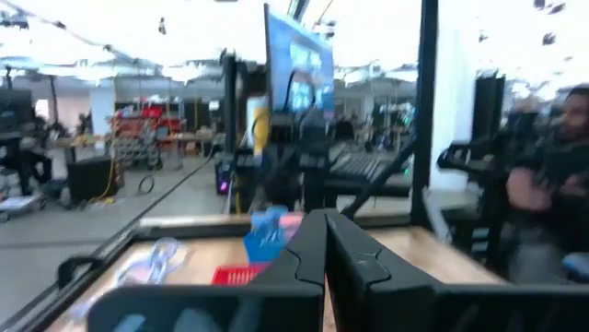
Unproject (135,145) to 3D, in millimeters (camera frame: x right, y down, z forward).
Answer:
(-2665, -388, 4894)

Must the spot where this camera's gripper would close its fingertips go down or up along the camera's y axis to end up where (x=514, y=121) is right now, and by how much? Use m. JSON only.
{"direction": "up", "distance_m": 0.145}

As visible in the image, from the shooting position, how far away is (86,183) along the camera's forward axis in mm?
3744

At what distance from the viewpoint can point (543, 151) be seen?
2.426 ft

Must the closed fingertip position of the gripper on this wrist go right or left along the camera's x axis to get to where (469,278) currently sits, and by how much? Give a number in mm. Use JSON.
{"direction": "right", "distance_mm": 300}

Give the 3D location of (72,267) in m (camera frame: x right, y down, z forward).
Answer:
(-0.412, 0.181, 0.540)

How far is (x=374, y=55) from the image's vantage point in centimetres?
462.1

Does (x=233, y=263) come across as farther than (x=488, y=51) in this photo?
No

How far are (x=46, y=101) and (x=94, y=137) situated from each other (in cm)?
79.8

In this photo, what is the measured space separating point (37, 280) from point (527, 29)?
6.33 metres

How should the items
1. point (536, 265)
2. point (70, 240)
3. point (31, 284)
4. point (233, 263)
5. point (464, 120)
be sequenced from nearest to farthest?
point (233, 263), point (536, 265), point (31, 284), point (70, 240), point (464, 120)

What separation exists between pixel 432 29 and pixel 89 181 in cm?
432.4

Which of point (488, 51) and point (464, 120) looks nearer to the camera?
point (464, 120)

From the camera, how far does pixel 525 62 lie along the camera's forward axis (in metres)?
4.44

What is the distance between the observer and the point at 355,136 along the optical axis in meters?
4.90

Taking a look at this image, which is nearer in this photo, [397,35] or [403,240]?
[403,240]

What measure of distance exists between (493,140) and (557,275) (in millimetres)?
509

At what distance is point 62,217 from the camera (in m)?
3.33

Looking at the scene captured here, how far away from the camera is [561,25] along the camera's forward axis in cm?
427.5

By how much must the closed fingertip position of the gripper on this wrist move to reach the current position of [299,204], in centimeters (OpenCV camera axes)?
(-0.4, 7.2, 66.0)

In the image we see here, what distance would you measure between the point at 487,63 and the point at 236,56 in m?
4.70

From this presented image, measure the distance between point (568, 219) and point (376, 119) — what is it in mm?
4168

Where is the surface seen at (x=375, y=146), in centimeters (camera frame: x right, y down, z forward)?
(129.5, -37.6, 496.4)

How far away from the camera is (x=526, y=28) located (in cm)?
431.1

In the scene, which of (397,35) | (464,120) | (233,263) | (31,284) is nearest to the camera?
(233,263)

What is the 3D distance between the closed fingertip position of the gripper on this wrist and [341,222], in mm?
19

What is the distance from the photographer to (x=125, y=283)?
19.79 inches
